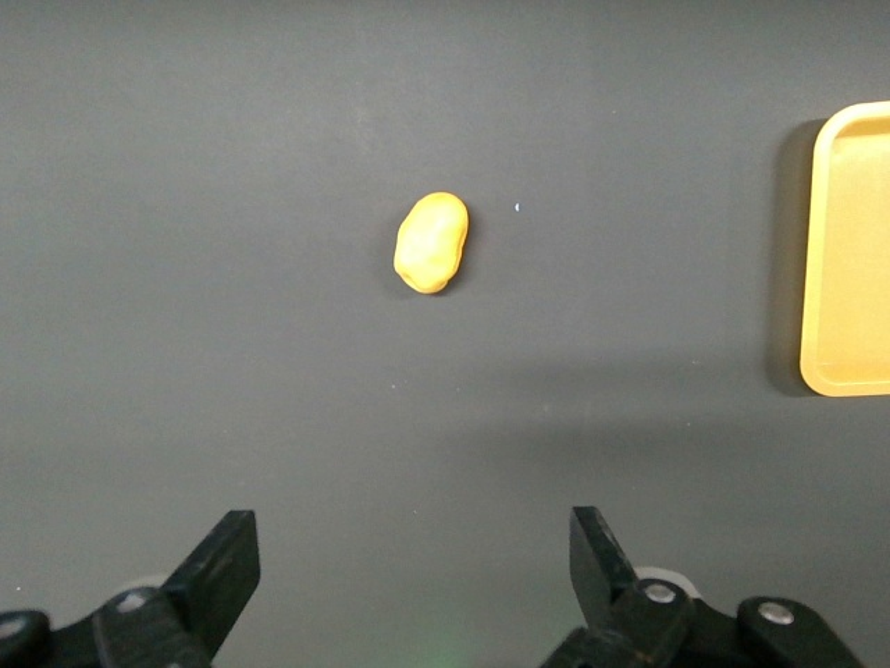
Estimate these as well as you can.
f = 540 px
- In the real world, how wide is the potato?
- Approx. 0.065 metres.
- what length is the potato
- Approx. 0.094 metres.
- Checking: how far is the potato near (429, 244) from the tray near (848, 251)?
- Approx. 0.395 metres.
